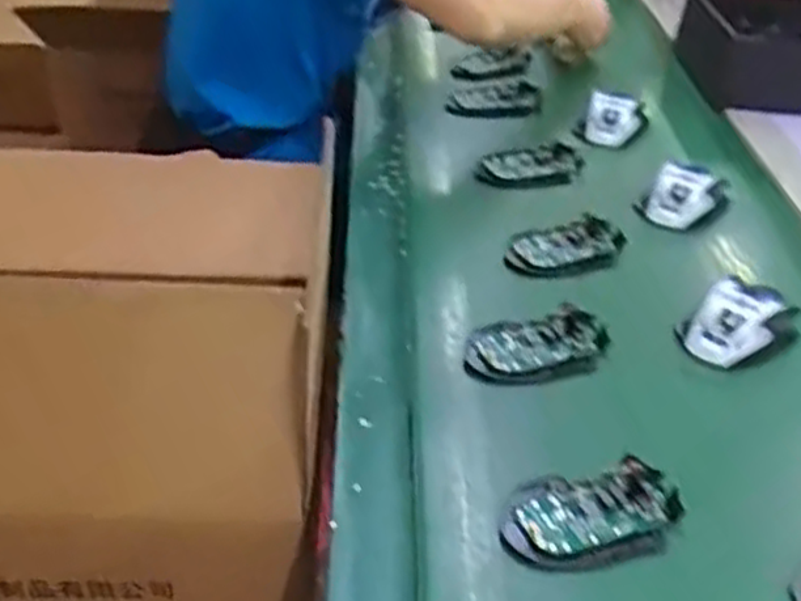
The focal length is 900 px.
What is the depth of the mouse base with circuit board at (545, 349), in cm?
70.4
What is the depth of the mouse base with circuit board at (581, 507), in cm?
56.7
